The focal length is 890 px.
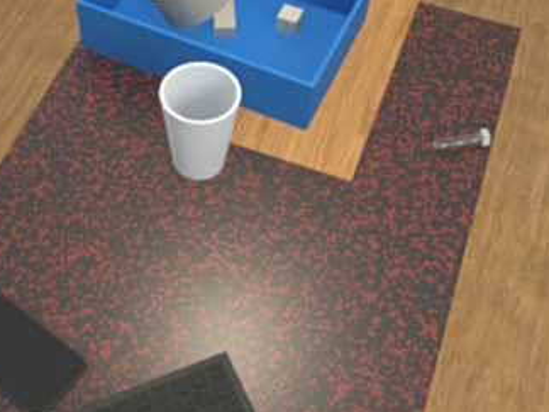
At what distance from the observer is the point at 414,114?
3.506 feet

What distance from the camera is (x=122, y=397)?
2.708 feet

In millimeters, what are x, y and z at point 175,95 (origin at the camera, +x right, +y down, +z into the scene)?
(-106, -118, 949)

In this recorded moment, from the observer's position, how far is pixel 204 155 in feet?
3.099

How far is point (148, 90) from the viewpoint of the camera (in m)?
1.057

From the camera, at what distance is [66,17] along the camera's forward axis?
6.825 feet

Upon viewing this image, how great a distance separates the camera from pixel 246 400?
835 mm

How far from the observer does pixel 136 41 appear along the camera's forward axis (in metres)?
1.038

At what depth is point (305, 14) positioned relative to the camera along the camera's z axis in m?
1.145

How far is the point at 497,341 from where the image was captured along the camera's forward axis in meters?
1.696
